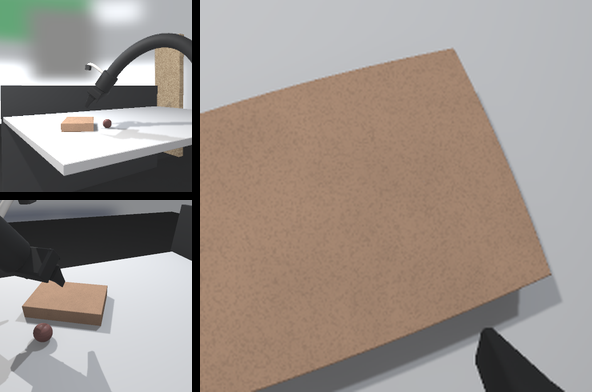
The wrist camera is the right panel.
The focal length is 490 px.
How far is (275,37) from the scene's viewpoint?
0.300 m

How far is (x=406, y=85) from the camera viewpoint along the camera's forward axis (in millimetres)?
269

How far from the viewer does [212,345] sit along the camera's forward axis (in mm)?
207

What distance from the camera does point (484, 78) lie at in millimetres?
330

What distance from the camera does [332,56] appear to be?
306mm

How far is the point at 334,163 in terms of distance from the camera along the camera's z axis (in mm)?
246

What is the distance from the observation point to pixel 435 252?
0.809ft
